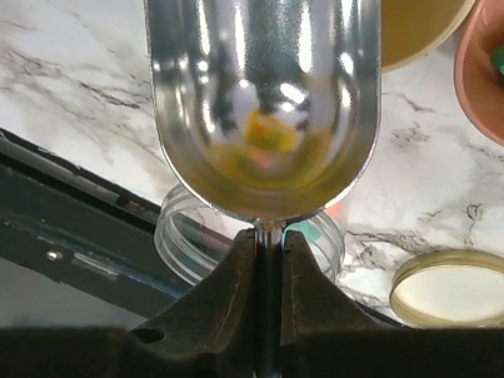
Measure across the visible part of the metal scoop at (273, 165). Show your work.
Actual span ≈ 5.0 cm
Opposite edges: (173, 167), (366, 164)
Span in pixels = √((366 - 173)² + (167 - 164)²) = 193 px
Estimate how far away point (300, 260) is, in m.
0.113
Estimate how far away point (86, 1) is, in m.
0.206
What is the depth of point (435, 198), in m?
0.254
